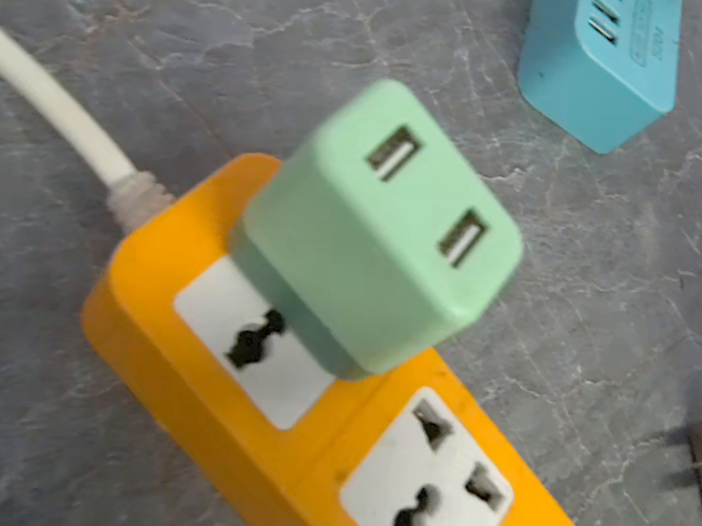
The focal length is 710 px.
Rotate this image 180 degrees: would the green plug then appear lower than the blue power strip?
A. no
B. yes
A. no
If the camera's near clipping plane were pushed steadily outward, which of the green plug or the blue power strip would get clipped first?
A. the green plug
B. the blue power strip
A. the green plug
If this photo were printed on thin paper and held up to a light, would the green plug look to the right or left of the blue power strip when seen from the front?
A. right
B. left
B. left
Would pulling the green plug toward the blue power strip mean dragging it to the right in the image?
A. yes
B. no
A. yes
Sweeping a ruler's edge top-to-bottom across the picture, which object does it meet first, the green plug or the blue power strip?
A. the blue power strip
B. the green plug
A. the blue power strip
